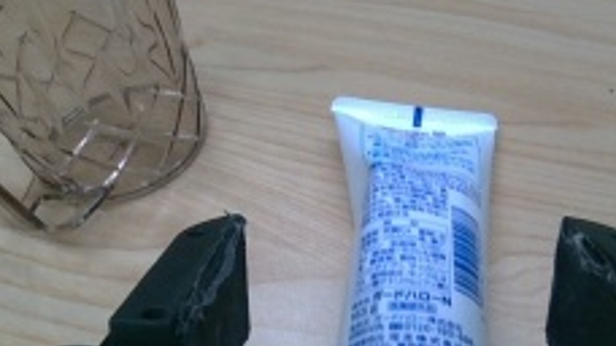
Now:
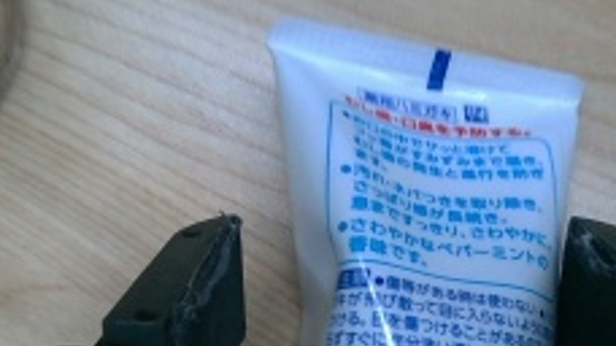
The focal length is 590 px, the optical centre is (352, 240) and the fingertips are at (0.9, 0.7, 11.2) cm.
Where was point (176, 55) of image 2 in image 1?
[284, 134]
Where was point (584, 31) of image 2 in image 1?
[499, 104]
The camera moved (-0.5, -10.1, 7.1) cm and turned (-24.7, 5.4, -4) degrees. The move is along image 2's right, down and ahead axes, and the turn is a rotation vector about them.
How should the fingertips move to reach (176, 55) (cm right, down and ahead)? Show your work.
Same point in image 1: (284, 134)
Lens distortion: small
Without the rotation = (284, 134) rotated by (24.7, -5.4, 4) degrees = (226, -185)
Shift in y = -185 - 55 = -240 px
Pixels from centre = -185 - 240 = -425 px
Depth = (focal length × move down - pixels from centre × move ahead) / shift = (590 × (-10.1) - (-425) × 7.1) / (-240) = (-5959 - (-3017.5)) / (-240) = -2941.5 / (-240) = 12.3 cm
Right of the camera = (x - centre x) × depth / focal length = (176 - 352) × 12.3 / 590 = -3.7 cm
Down from the camera = (y - centre y) × depth / focal length = (55 - 240) × 12.3 / 590 = -3.9 cm
Offset = (right, down, depth) - fingertips = (-3.7, -3.9, 12.3) - (0.9, 0.7, 11.2) = (-4.6, -4.6, 1.1) cm
Would the fingertips close on that exact spot? no
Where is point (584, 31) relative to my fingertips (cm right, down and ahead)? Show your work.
Same point in image 1: (499, 104)
Lens distortion: small
Without the rotation = (499, 104) rotated by (24.7, -5.4, 4) degrees = (487, -196)
Shift in y = -196 - 31 = -227 px
Pixels from centre = -196 - 240 = -436 px
Depth = (focal length × move down - pixels from centre × move ahead) / shift = (590 × (-10.1) - (-436) × 7.1) / (-227) = (-5959 - (-3095.6)) / (-227) = -2863.4 / (-227) = 12.6 cm
Right of the camera = (x - centre x) × depth / focal length = (584 - 352) × 12.6 / 590 = 5.0 cm
Down from the camera = (y - centre y) × depth / focal length = (31 - 240) × 12.6 / 590 = -4.5 cm
Offset = (right, down, depth) - fingertips = (5.0, -4.5, 12.6) - (0.9, 0.7, 11.2) = (4.1, -5.2, 1.4) cm
Would the fingertips close on that exact spot? no
